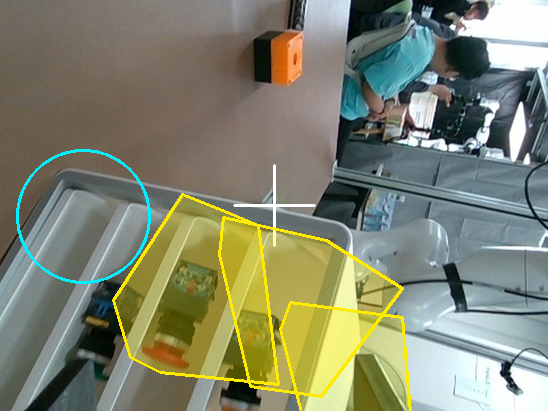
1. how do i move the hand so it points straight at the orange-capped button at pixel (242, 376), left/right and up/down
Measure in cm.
0.2 right and 7.3 down
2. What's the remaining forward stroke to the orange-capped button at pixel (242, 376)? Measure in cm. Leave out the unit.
13.7
